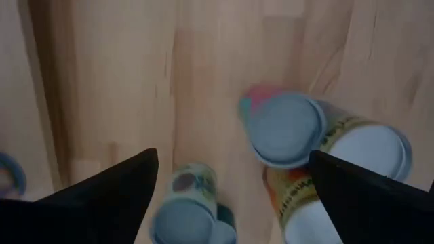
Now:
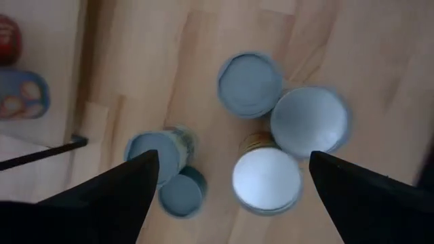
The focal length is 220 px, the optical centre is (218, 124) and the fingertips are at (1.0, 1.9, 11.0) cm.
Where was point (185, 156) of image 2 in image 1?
[215, 207]
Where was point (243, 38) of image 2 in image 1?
[251, 58]
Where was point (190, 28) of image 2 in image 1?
[181, 51]
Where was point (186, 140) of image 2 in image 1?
[210, 187]
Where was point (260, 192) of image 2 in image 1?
out of view
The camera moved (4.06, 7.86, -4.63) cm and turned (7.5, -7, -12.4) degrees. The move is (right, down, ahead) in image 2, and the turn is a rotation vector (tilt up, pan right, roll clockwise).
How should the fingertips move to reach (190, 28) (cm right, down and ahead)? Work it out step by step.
Same point in image 1: (181, 51)
Lens distortion: small
Corrected for the turn = (181, 51) rotated by (-7.5, 7, 12.4) degrees = (222, 79)
Parallax in y = 79 − 28 = 51 px
Pixels from centre = 79 − 124 = -45 px
Depth = (focal length × move down − pixels from centre × move ahead) ÷ parallax = (220 × 7.86 − (-45) × (-4.63)) ÷ 51 = (1729.2 − 208.35) ÷ 51 = 1520.85 ÷ 51 = 29.8 cm
Right of the camera = (x − centre x) × depth ÷ focal length = (190 − 218) × 29.8 ÷ 220 = -3.8 cm
Down from the camera = (y − centre y) × depth ÷ focal length = (28 − 124) × 29.8 ÷ 220 = -13.0 cm
From the fingertips = (right, down, depth) − fingertips = (-3.8, -13.0, 29.8) − (1.0, 1.9, 11.0) = (-4.8, -14.9, 18.8) cm
Between the fingers? no
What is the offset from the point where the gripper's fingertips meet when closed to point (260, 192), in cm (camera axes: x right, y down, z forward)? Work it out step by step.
Same point in image 1: out of view, so can't triangulate
Estimated depth ≈ 20.1 cm
Right of the camera = (x − centre x) × depth ÷ focal length = (260 − 218) × 20.1 ÷ 220 = 3.8 cm
Down from the camera = (y − centre y) × depth ÷ focal length = (192 − 124) × 20.1 ÷ 220 = 6.2 cm
From the fingertips = (right, down, depth) − fingertips = (3.8, 6.2, 20.1) − (1.0, 1.9, 11.0) = (2.8, 4.3, 9.1) cm
Between the fingers? no
